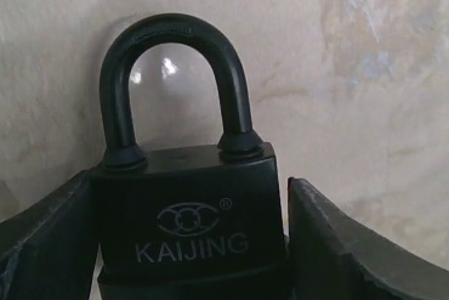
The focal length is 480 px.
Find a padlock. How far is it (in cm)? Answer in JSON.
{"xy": [191, 226], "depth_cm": 12.6}
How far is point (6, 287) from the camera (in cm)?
7.4
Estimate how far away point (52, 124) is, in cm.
14.1
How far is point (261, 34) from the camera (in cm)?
17.1
